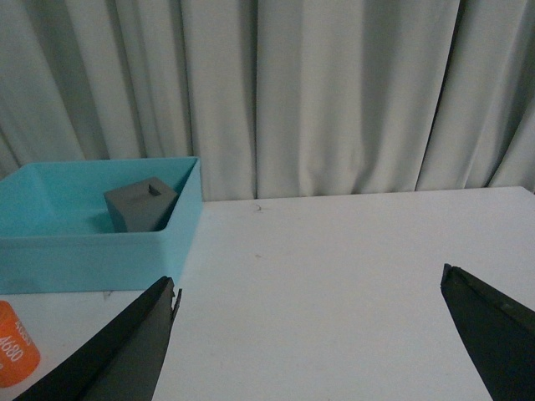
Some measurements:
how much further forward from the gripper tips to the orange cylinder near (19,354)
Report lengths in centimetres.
About 13.9 centimetres, forward only.
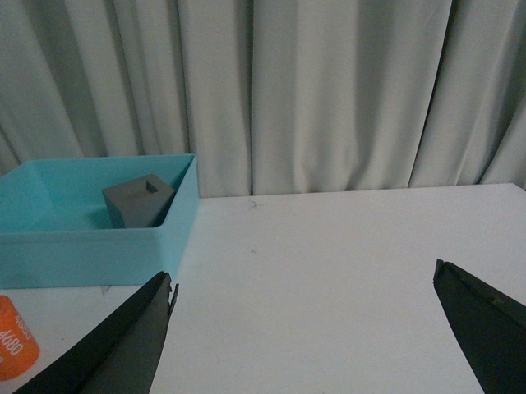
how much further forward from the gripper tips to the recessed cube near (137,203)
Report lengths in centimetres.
About 34.7 centimetres, forward only.
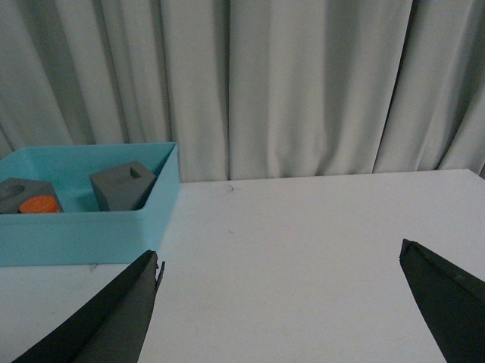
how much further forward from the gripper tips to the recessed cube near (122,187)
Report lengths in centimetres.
About 34.5 centimetres, forward only.
